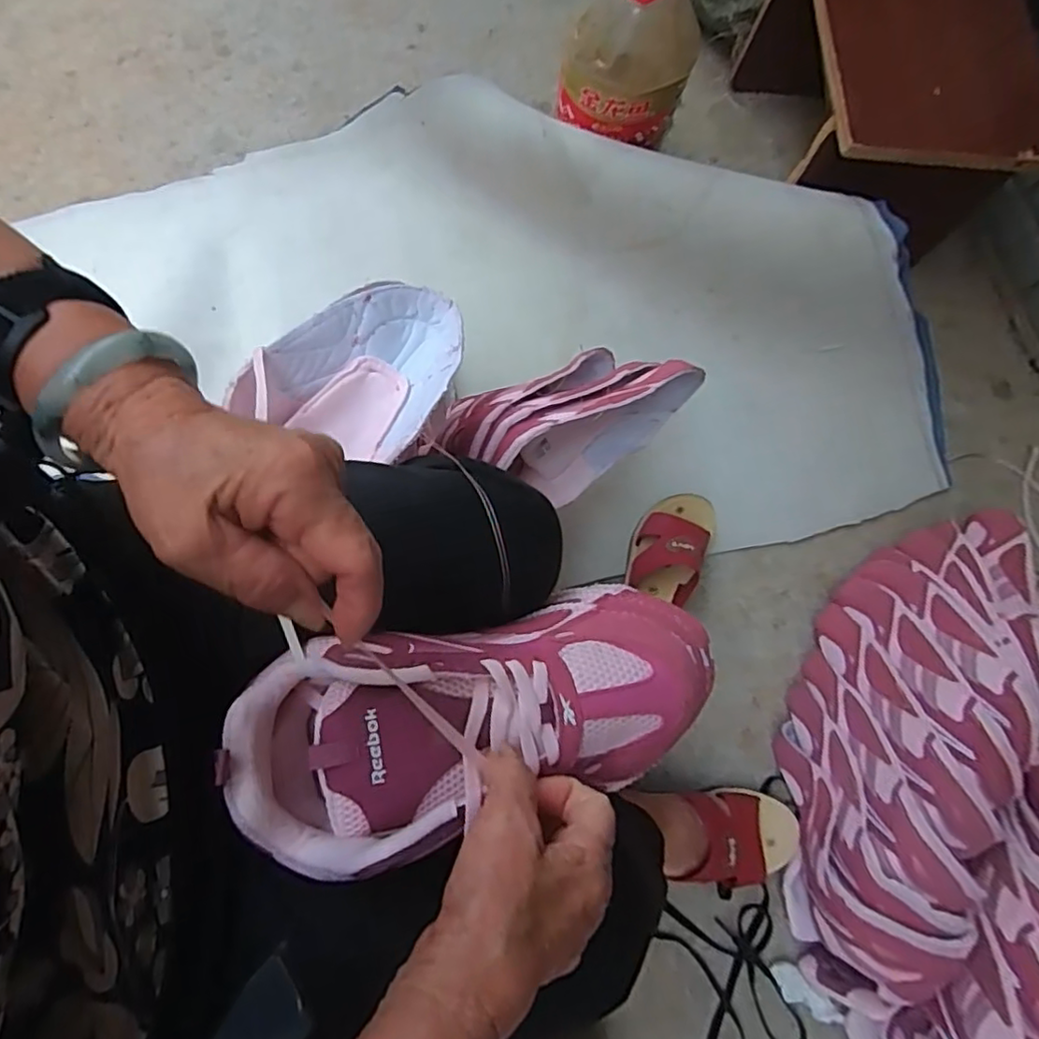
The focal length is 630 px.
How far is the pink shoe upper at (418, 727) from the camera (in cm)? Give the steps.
Opposite edges: (226, 797), (708, 636)
True size ≈ 27.1 cm
Size in the image = √((708 - 226)² + (797 - 636)²) = 508 px
Distance from the camera = focal length × true size / size in the image = 630 × 27.1 / 508 = 33.6 cm
